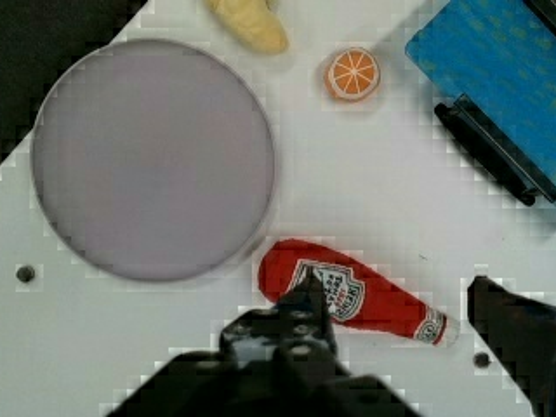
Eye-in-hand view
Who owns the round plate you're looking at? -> I can't tell that from the photo.
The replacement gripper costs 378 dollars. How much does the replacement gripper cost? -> 378 dollars.
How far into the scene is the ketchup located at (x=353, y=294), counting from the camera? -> 0.536 m.
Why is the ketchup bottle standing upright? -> It isn't; it's lying on its side.
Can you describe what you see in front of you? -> I see a white surface with a round greyish-purple plate, a red ketchup bottle, a small orange citrus-like item, part of a yellowish object and a blue object with black parts, with dark gripper parts at the bottom.
